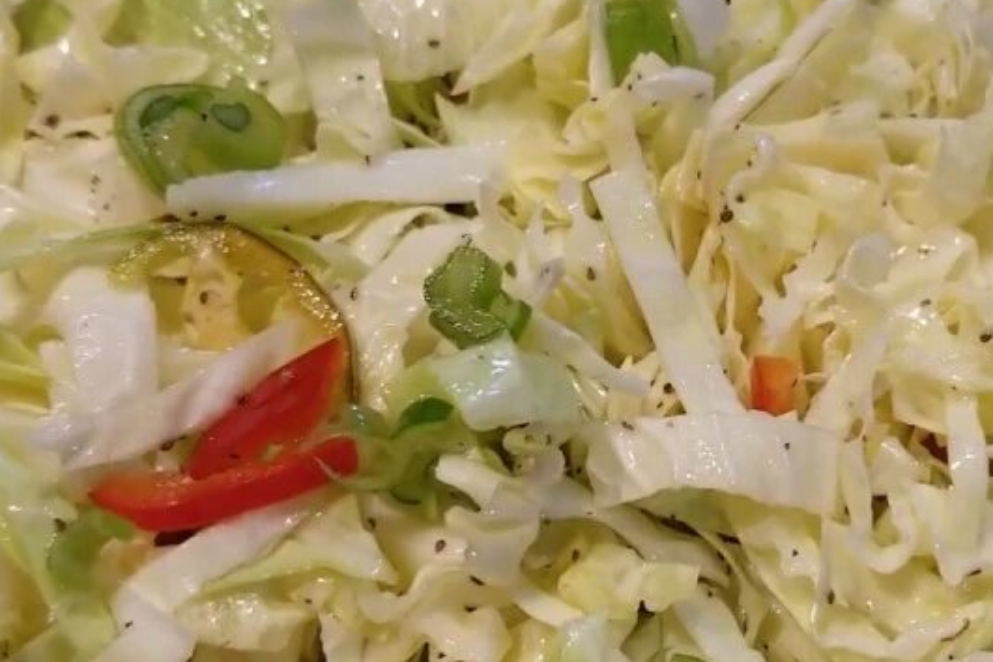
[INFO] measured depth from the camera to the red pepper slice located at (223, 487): 186 mm
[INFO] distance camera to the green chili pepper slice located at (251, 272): 197 mm
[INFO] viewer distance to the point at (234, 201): 198 mm
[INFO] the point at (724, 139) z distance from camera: 202 mm
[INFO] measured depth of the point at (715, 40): 212 mm
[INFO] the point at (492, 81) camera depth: 215 mm
